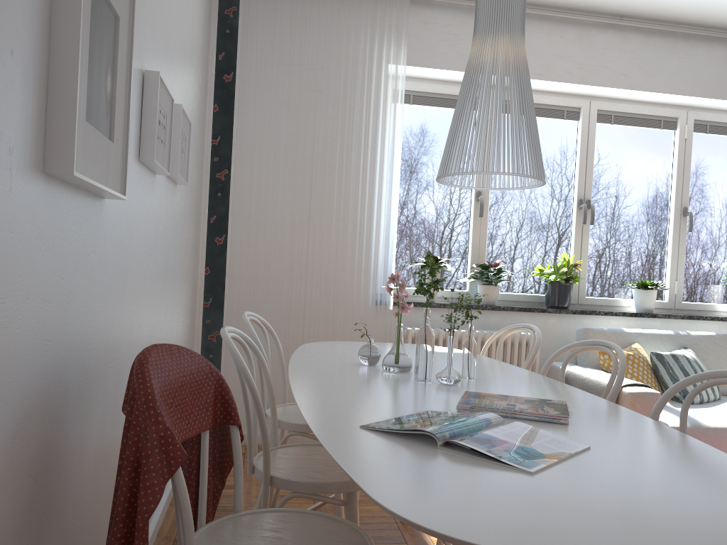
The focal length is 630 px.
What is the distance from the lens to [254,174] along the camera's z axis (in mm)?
3851

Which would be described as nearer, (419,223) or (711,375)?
(711,375)

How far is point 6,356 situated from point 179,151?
5.12 ft

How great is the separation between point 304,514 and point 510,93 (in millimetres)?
1171

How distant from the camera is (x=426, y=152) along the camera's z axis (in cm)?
433

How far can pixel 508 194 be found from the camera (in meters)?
4.43

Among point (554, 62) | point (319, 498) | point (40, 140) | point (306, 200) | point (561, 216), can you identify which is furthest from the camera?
point (561, 216)

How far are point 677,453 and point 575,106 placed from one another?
364 cm

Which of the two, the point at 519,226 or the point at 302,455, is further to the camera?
the point at 519,226

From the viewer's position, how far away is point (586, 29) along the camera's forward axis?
422 centimetres

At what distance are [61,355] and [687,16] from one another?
14.5ft

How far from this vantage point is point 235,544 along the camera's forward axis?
4.43ft

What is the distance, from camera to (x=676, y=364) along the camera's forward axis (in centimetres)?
365

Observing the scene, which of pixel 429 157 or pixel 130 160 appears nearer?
pixel 130 160

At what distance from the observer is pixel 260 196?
386 centimetres

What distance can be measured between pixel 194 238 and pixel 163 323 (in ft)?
3.31

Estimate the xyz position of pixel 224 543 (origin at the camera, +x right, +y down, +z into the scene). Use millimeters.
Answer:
(-299, 559, 1354)

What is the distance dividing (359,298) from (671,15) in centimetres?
277

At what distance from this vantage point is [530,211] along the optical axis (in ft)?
14.6

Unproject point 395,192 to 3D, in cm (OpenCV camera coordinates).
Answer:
(20, -57, 396)

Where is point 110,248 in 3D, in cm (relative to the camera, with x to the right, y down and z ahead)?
(-65, -9, 161)

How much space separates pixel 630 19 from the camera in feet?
13.9

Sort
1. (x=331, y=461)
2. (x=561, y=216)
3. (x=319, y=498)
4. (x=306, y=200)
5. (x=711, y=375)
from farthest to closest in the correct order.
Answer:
(x=561, y=216)
(x=306, y=200)
(x=331, y=461)
(x=319, y=498)
(x=711, y=375)
